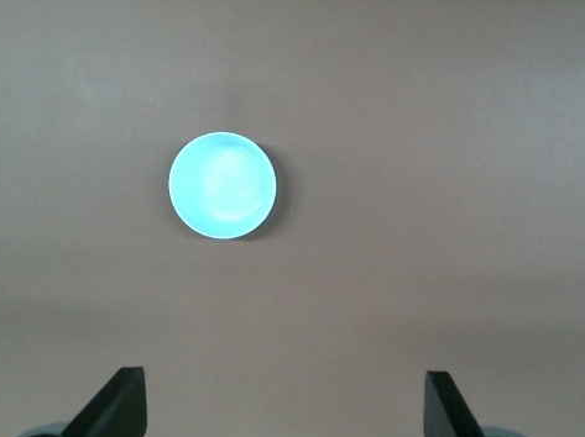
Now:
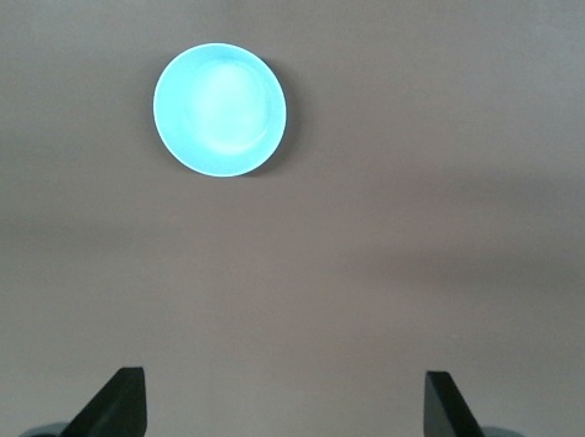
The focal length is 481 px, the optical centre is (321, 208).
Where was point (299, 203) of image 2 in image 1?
[289, 262]
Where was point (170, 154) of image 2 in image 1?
[180, 221]
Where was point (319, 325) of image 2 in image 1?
[309, 373]
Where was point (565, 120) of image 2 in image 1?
[509, 186]
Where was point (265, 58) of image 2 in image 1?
[260, 143]
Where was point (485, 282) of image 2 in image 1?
[455, 329]
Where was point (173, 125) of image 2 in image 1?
[184, 197]
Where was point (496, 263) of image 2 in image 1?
[463, 312]
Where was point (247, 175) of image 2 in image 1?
[245, 239]
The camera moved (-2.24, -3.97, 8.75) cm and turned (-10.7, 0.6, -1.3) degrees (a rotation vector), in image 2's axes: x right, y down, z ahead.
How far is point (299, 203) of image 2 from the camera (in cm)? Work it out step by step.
Same point in image 1: (289, 262)
Lens distortion: small
Corrected for the turn = (289, 262) rotated by (10.7, -0.6, 1.3) degrees = (284, 171)
Parallax in y = 171 - 203 = -32 px
Pixels from centre = 171 - 208 = -37 px
Depth = (focal length × move down - pixels from centre × move ahead) / parallax = (481 × (-3.97) - (-37) × 8.75) / (-32) = (-1909.57 - (-323.75)) / (-32) = -1585.82 / (-32) = 49.6 cm
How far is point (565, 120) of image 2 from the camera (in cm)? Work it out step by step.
Same point in image 1: (509, 186)
Lens distortion: small
Corrected for the turn = (509, 186) rotated by (10.7, -0.6, 1.3) degrees = (509, 99)
Parallax in x = 509 - 565 = -56 px
Pixels from centre = 509 - 321 = 188 px
Depth = (focal length × move right - pixels from centre × move ahead) / parallax = (481 × (-2.24) - 188 × 8.75) / (-56) = (-1077.44 - 1645) / (-56) = -2722.44 / (-56) = 48.6 cm
